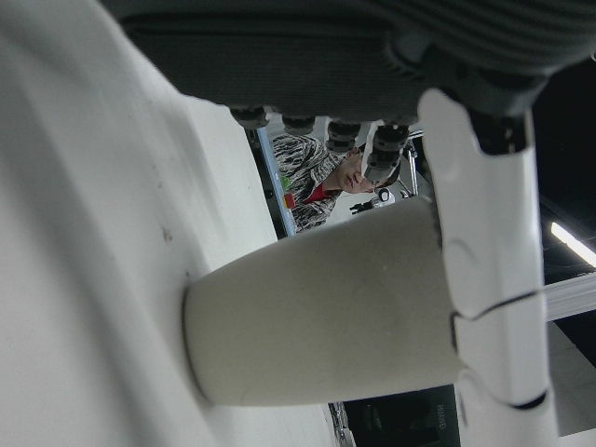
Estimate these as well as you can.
[request] From the camera's point of view, is point (360,368) or point (128,279) farther away?
[reply] point (360,368)
[request] Between the cup at (318,318) and point (172,148), how far is it? Roughly is fine. Don't guess: give "missing" if it isn't shown.
[reply] ~12 centimetres
[request] Which is farther from the spot the photo was taken from, point (430,92) or point (142,357)?
[reply] point (142,357)
